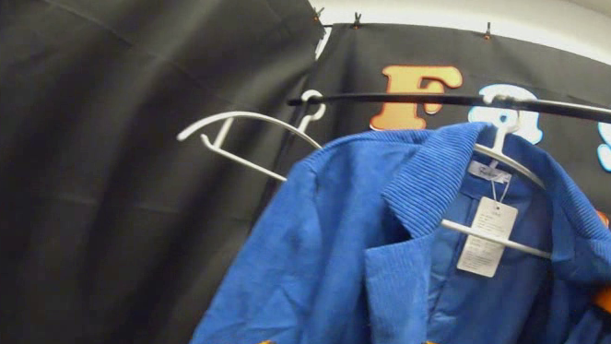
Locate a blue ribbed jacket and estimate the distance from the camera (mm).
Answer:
(355, 273), 220 mm

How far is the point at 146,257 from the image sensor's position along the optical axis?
0.626 meters

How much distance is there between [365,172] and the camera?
0.823 feet

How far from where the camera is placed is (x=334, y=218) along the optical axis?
0.251 metres

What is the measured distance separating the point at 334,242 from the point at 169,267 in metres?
0.637

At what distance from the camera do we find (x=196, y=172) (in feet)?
2.456

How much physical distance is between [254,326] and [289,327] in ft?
0.103

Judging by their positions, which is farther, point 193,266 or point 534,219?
point 193,266

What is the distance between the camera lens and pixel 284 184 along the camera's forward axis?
26.0 centimetres

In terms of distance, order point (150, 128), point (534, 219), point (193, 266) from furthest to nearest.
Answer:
1. point (193, 266)
2. point (150, 128)
3. point (534, 219)

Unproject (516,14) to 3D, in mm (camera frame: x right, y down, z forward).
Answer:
(1156, -1127, 1163)

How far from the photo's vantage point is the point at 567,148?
582mm

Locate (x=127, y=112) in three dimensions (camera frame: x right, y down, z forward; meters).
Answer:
(-0.383, -0.151, 0.536)

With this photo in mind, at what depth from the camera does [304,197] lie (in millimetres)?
252

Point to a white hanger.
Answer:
(503, 241)

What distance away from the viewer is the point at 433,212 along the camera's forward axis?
0.215 metres

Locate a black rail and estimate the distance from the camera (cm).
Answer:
(594, 114), 19.2 cm

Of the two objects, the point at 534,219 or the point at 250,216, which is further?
the point at 250,216

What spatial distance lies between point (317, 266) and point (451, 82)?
866 mm

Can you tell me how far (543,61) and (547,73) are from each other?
6.8 cm
